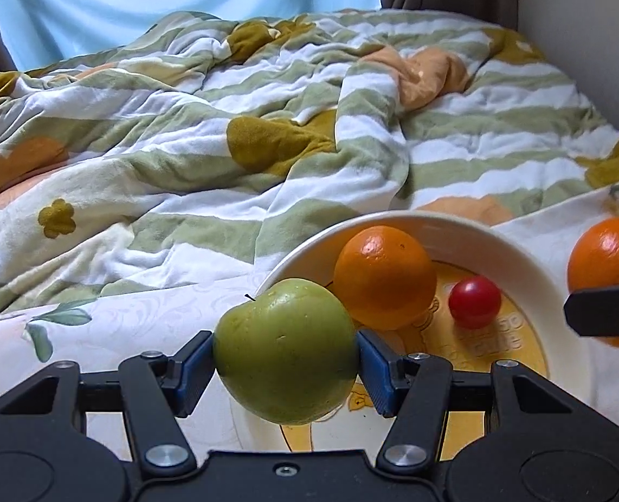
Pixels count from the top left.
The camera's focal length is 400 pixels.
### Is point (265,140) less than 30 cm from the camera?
no

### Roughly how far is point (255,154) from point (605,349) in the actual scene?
It's about 51.3 cm.

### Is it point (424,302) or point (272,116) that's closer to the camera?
point (424,302)

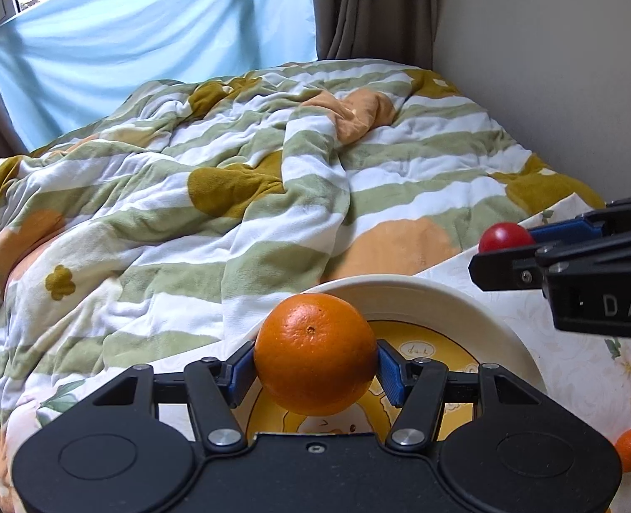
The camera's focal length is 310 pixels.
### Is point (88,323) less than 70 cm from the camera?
yes

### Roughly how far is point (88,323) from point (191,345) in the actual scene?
It's about 23.1 cm.

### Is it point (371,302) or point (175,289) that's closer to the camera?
point (371,302)

